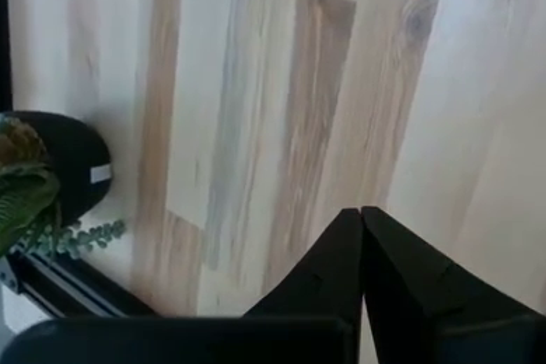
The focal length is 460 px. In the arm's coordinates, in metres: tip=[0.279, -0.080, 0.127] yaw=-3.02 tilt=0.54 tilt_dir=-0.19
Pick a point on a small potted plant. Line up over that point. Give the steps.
Small potted plant: at (32, 153)
Going straight down, the gripper lands at: (475, 139)
Gap right in the picture ≈ -0.292 m
Gap up in the picture ≈ -0.024 m
Picture right, in the arm's axes = (cos(yaw), sin(yaw)) = (cos(-3.02), sin(-3.02)) = (-0.993, -0.121)
Picture up, in the arm's axes = (-sin(yaw), cos(yaw)) = (0.121, -0.993)
Move = gap right × picture right + gap up × picture up = -0.292 × (-0.993, -0.121) + (-0.024) × (0.121, -0.993) = (0.287, 0.059) m
New position = tip + move = (0.279, -0.080) + (0.287, 0.059) = (0.566, -0.021) m
Length of the move = √(0.287² + 0.059²) = 0.293 m
Lined up already (within 0.02 m)? 0.293 ≥ 0.02, so no
